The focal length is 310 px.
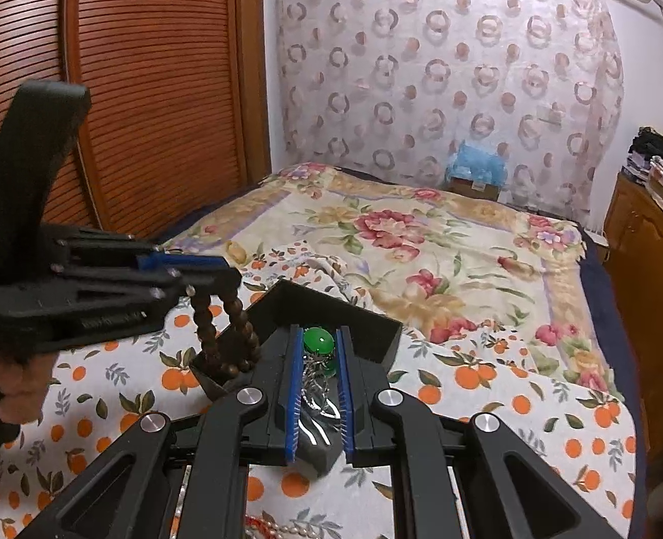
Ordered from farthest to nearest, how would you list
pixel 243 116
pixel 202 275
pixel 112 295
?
pixel 243 116 > pixel 202 275 > pixel 112 295

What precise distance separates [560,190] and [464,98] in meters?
0.821

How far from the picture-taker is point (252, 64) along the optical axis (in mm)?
1728

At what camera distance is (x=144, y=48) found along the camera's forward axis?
0.663m

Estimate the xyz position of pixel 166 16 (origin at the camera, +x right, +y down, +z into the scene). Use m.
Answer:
(-0.540, -0.839, 0.671)

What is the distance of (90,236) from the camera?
0.144 meters

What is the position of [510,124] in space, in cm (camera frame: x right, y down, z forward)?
(109.4, -86.5, 152.7)

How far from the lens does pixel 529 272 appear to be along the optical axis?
0.862 metres

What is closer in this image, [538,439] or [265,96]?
[538,439]

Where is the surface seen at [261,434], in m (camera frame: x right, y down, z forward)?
(-0.017, 0.042, 0.070)

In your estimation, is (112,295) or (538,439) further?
(538,439)

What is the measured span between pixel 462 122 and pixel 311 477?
1.989m

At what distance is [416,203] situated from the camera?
1.228 m

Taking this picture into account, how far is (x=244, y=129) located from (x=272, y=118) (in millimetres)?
1014

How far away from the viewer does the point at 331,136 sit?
6.772 ft

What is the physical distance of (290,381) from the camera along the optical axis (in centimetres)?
9.0

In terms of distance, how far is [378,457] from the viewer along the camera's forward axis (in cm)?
6.9

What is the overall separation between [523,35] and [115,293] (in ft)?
6.883

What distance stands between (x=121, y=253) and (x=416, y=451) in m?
0.180

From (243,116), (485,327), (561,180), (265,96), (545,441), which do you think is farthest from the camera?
(265,96)

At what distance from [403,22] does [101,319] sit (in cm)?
208.5

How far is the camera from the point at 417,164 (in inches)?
76.04
